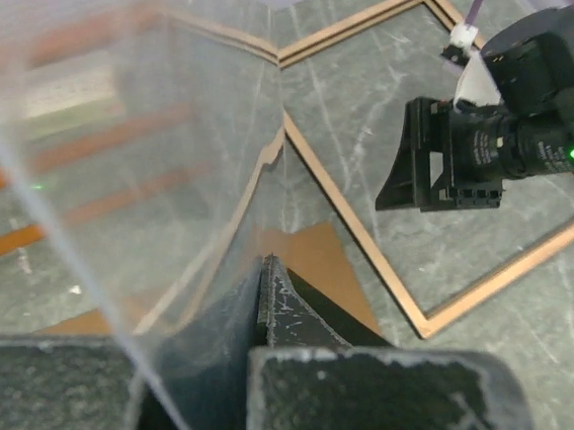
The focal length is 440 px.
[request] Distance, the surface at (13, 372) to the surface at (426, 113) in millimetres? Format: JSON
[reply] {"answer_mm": 408}
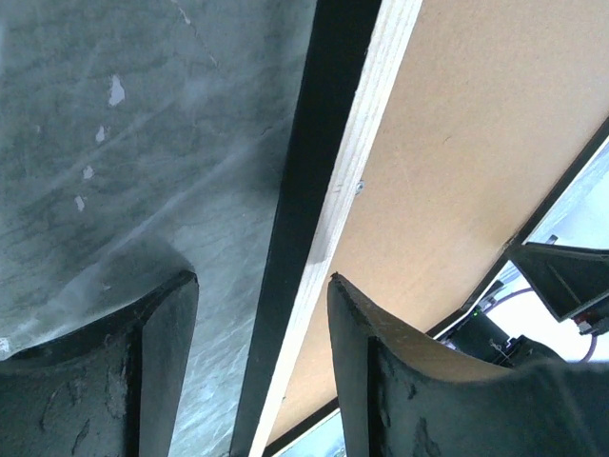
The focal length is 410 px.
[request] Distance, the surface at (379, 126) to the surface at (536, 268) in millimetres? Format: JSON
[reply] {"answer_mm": 322}
